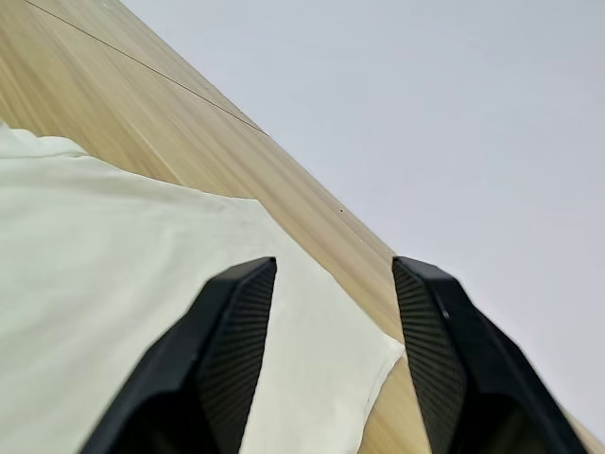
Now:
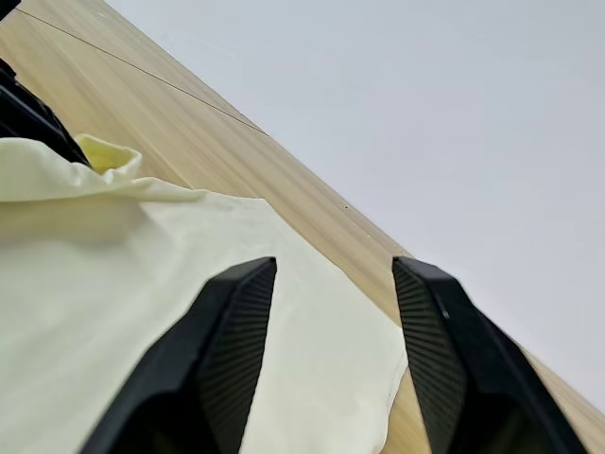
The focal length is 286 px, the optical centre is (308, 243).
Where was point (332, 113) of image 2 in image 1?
[330, 118]
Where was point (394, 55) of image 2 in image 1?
[394, 64]
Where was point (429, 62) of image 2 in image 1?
[428, 73]
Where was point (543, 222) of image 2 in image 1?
[531, 236]
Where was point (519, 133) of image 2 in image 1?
[512, 148]
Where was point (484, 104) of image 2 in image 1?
[479, 117]
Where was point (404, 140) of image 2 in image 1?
[399, 148]
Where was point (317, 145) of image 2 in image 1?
[314, 148]
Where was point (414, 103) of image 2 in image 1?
[411, 112]
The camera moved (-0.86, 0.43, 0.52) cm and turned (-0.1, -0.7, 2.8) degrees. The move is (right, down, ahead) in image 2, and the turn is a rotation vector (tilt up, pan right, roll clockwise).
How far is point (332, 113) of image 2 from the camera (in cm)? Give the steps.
Match in image 1: (330, 118)
Lens distortion: small
With the camera's turn undone = (330, 118) rotated by (0.1, 0.7, -2.8) degrees = (327, 116)
Shift in x = 327 - 332 = -5 px, too small to triangulate
Depth by eye ≈ 67.2 cm
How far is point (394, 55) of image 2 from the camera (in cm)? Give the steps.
Match in image 1: (394, 64)
Lens distortion: small
With the camera's turn undone = (394, 64) rotated by (0.1, 0.7, -2.8) degrees = (389, 59)
Shift in x = 389 - 394 = -5 px, too small to triangulate
Depth by eye ≈ 59.7 cm
